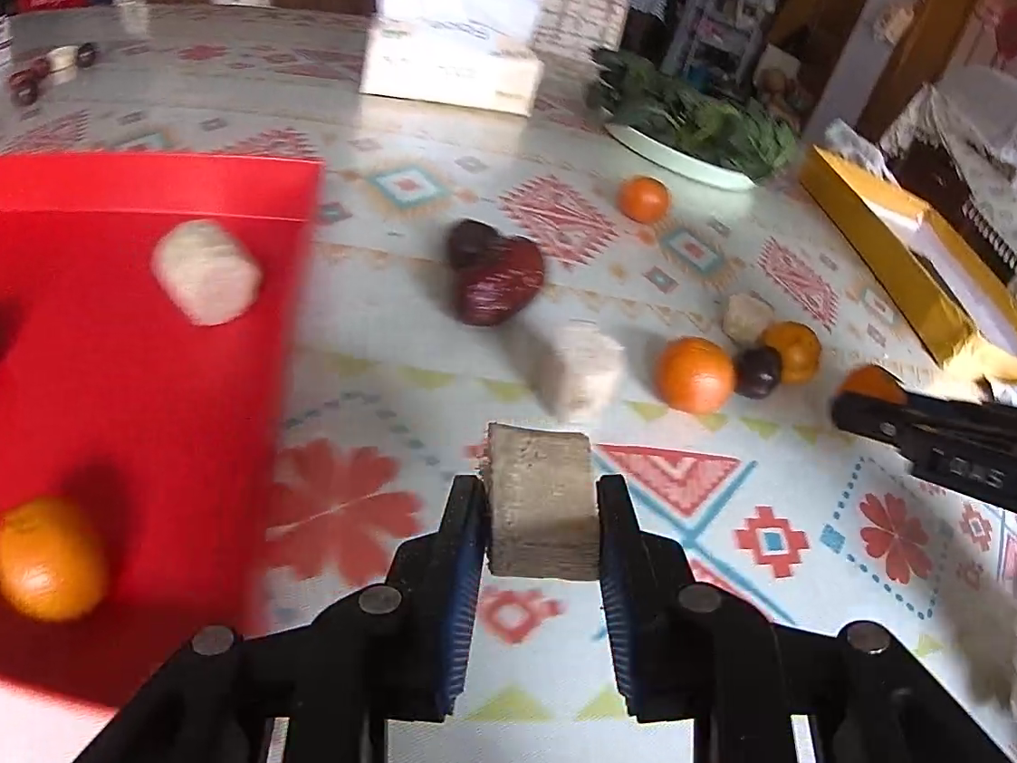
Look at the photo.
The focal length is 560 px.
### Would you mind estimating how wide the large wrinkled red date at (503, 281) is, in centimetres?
My estimate is 2.8 centimetres.

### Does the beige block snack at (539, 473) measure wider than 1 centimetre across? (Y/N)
Y

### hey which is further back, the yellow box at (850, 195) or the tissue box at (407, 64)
It's the yellow box.

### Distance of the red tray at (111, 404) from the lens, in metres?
The camera is 0.155 metres from the red tray at (111, 404).

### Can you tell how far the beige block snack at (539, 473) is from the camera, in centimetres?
Depth: 11.5 centimetres.

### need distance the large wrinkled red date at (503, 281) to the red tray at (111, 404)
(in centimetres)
It's about 16.4 centimetres.

